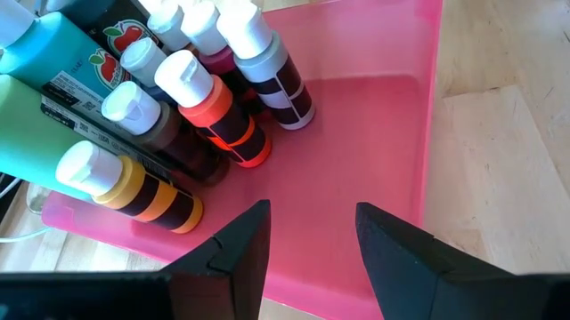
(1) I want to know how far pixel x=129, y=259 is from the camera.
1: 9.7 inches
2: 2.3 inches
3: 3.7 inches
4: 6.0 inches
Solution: 1
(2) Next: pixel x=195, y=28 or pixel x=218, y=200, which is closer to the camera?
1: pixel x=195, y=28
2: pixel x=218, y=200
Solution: 1
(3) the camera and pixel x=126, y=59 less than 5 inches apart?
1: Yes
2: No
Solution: 2
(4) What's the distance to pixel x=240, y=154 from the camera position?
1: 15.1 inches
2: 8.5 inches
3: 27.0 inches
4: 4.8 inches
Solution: 2
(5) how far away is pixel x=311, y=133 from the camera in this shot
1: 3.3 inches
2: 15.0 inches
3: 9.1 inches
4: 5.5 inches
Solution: 3
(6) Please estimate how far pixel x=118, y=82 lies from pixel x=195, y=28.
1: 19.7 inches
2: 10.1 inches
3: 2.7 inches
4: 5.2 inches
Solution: 3
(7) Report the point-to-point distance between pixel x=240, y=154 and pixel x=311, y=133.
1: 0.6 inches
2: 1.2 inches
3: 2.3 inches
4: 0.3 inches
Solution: 3
